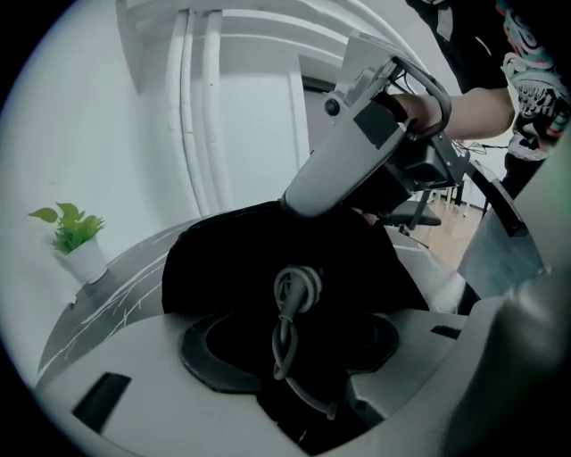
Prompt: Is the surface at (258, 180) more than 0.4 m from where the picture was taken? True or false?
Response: true

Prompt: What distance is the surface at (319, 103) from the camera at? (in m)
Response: 1.104 m

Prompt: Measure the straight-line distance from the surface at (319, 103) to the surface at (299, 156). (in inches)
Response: 32.9 in

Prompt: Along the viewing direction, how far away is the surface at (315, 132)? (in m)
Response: 1.334 m

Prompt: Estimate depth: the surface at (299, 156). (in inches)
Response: 36.5 in

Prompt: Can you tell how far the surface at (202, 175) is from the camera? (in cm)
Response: 57.5 cm

